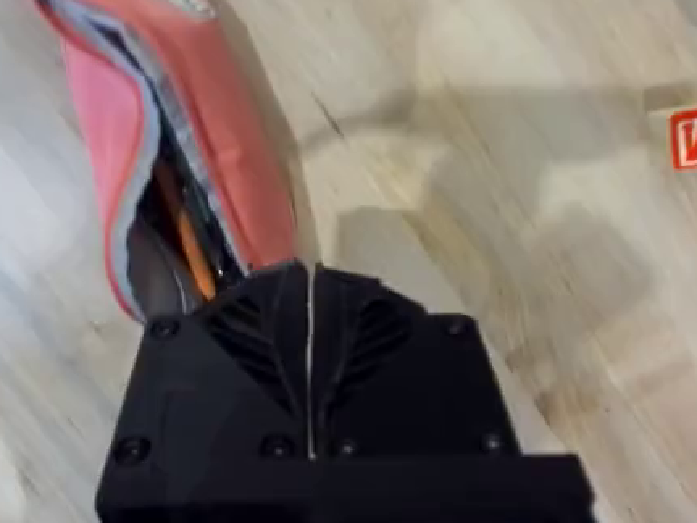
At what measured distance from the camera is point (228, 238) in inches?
10.67

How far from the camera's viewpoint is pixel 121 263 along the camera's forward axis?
0.930ft

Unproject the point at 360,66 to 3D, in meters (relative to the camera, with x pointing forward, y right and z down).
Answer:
(0.334, 0.007, -0.111)

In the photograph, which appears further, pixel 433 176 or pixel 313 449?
pixel 433 176

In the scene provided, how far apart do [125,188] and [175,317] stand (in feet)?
0.432

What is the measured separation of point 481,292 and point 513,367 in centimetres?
5.2

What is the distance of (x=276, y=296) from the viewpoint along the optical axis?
179mm

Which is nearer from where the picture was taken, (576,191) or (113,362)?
(576,191)

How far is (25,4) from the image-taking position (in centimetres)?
33.8

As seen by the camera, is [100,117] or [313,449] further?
[100,117]

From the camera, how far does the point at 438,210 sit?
0.352 metres

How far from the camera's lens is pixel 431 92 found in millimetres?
335

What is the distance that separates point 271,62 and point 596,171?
0.636 feet

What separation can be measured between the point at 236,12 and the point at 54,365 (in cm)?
26.5

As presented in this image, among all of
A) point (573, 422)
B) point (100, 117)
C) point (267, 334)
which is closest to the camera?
point (267, 334)

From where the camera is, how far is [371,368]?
0.156 meters

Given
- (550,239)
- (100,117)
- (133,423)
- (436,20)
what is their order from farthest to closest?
(550,239) > (436,20) > (100,117) > (133,423)

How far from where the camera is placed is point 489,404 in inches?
5.67

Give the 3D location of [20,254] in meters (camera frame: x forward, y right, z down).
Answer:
(0.378, -0.218, -0.005)

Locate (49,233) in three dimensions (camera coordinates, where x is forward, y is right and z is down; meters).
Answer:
(0.373, -0.196, -0.018)

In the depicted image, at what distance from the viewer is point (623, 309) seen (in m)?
0.359

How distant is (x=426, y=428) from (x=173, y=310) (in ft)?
0.750

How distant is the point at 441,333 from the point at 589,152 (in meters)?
0.221
